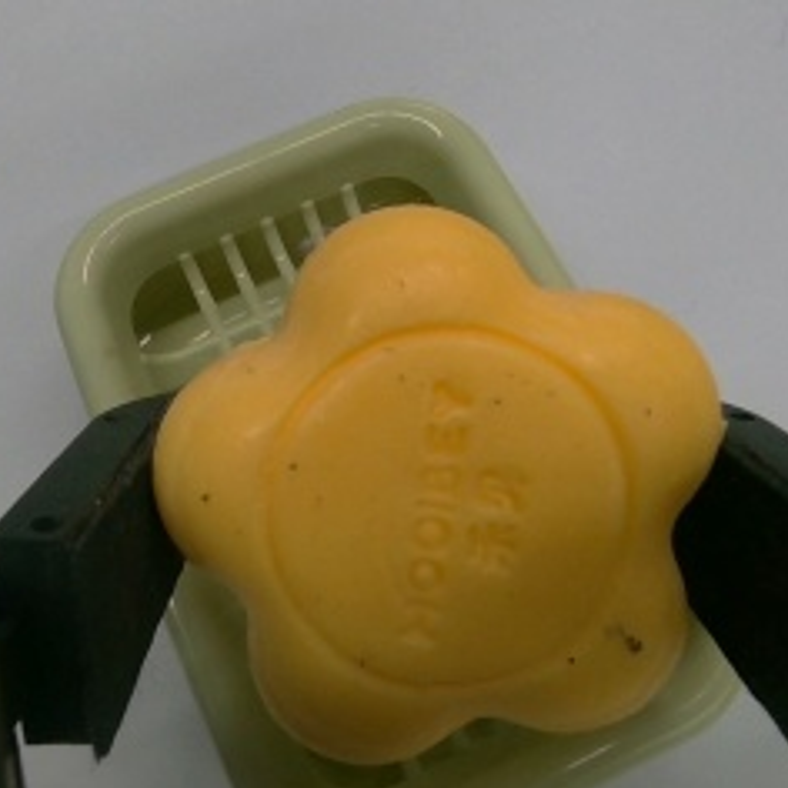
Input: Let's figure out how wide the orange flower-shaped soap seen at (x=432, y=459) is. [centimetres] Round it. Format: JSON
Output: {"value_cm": 5}
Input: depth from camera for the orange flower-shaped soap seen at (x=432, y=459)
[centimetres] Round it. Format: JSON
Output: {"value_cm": 7}
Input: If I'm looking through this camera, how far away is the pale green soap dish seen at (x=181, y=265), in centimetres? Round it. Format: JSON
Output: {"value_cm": 14}
